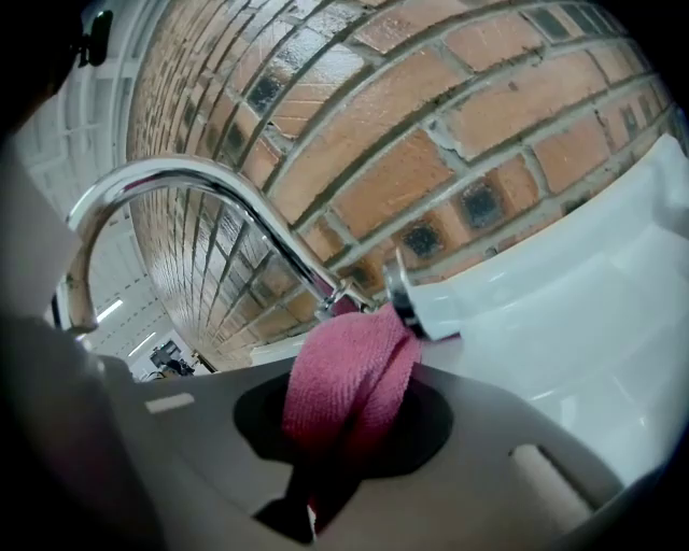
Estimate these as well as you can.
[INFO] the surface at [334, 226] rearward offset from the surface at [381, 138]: 5.7cm.
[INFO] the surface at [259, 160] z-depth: 16.0cm.
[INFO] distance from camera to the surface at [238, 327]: 44.9cm.
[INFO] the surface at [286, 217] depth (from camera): 18.6cm.
